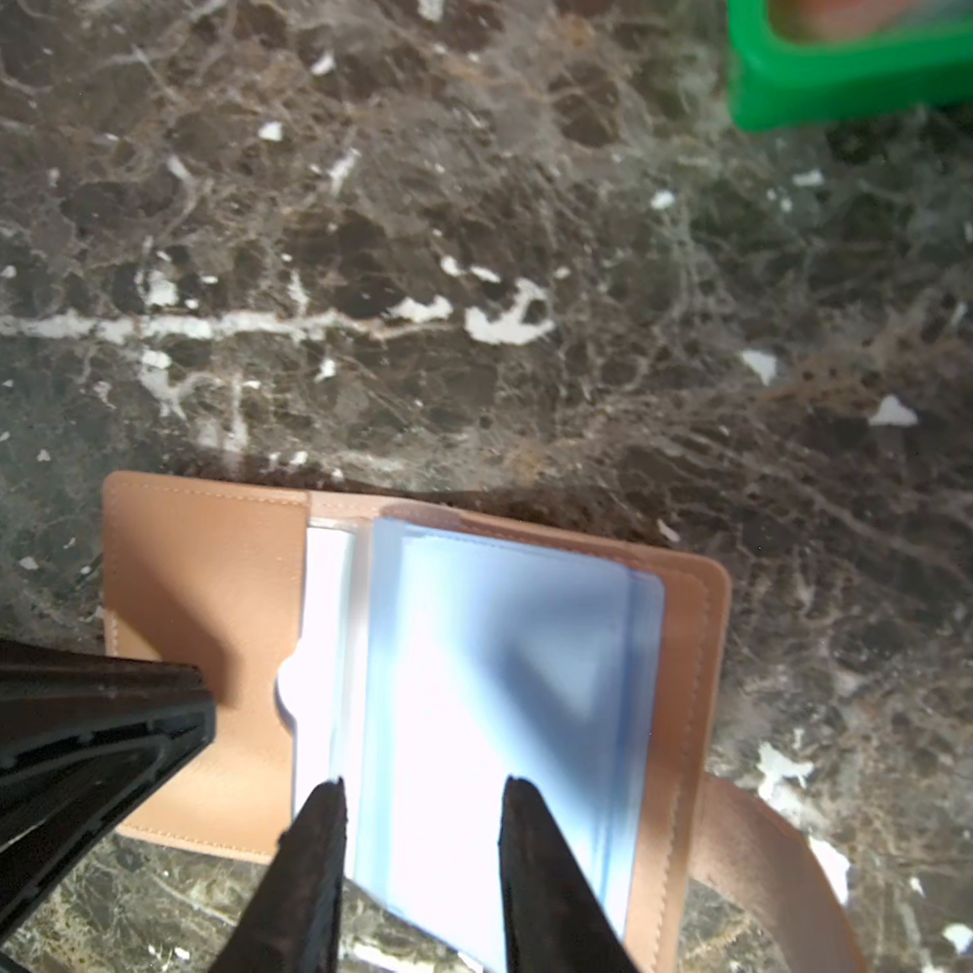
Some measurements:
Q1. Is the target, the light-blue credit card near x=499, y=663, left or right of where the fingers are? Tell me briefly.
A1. Looks like right.

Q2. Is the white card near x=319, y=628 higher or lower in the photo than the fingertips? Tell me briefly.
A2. In the photo, the white card near x=319, y=628 appears higher than the fingertips.

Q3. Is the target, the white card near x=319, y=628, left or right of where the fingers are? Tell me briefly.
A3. Looks like left.

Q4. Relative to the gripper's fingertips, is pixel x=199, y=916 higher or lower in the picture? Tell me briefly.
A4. Pixel x=199, y=916 is lower in the picture.

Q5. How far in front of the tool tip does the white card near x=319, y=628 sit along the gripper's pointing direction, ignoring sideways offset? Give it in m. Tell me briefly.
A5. Approximately 0.06 meters.

